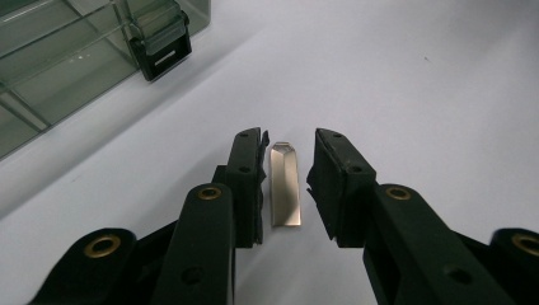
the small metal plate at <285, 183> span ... 4 cm.
